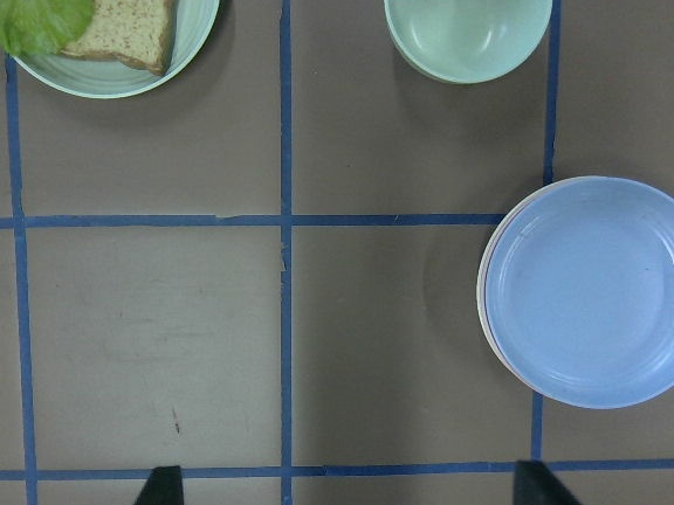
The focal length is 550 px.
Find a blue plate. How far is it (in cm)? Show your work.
Pixel: (578, 285)
Edges: (577, 178), (577, 405)
Span in pixels = 405 - 178 = 227 px
Physical span ~ 20.4 cm
Depth = focal length * physical span / span in pixels = 550 * 20.4 / 227 = 49.4 cm
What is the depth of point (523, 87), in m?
0.491
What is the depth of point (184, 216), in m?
0.500
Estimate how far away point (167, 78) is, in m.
0.467
